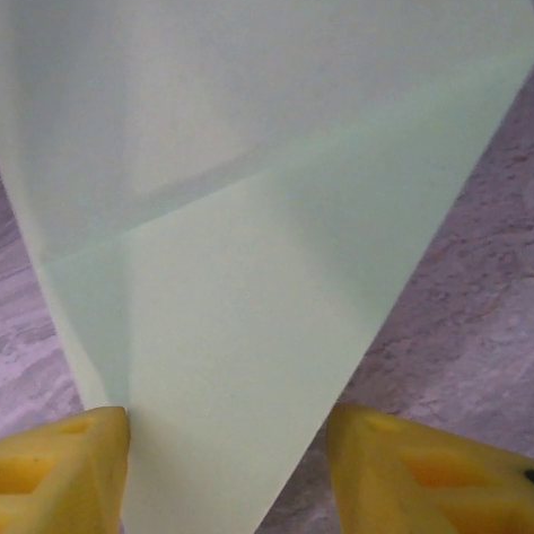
Centering the tool tip on the paper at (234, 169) calls for a sideways translation of 0.2 centimetres to the right.
Along the gripper's pointing direction, the paper lies ahead of the fingertips by 4.0 centimetres.
